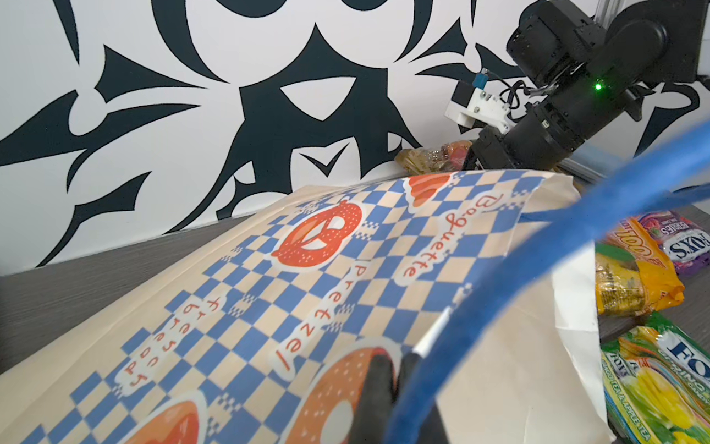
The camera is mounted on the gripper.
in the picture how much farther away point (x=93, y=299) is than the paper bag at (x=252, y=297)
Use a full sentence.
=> Depth-wise, point (x=93, y=299) exceeds the paper bag at (x=252, y=297) by 295 millimeters.
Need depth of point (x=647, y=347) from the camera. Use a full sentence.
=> Looking through the camera, point (x=647, y=347) is about 376 millimeters away.
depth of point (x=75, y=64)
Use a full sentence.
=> In camera coordinates, point (x=75, y=64) has a depth of 437 millimeters.
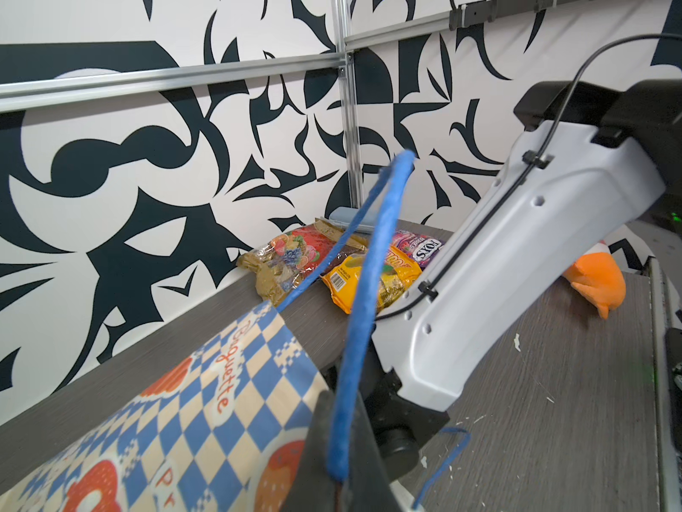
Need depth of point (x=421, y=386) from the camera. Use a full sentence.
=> Looking through the camera, point (x=421, y=386) is about 187 millimeters away.
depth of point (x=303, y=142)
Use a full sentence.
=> In camera coordinates, point (x=303, y=142) has a depth of 785 millimeters.
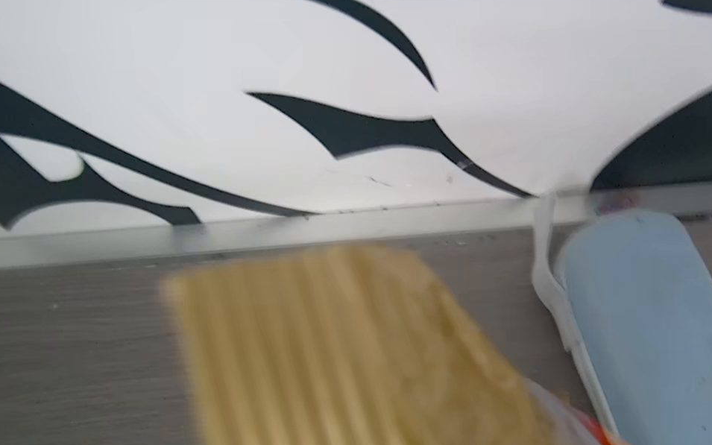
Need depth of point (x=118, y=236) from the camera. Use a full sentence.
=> Looking through the camera, point (x=118, y=236) is about 366 millimeters away.
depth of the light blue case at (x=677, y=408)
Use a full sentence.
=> In camera coordinates, the light blue case at (x=677, y=408) has a depth of 199 millimeters.
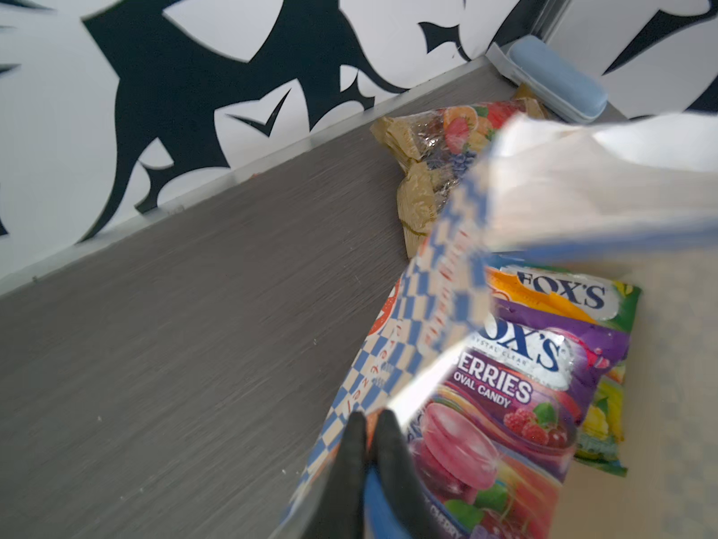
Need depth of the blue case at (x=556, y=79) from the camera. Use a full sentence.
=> Looking through the camera, the blue case at (x=556, y=79) is about 454 millimeters away.
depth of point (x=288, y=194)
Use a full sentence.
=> In camera coordinates, point (x=288, y=194) has a depth of 389 millimeters.
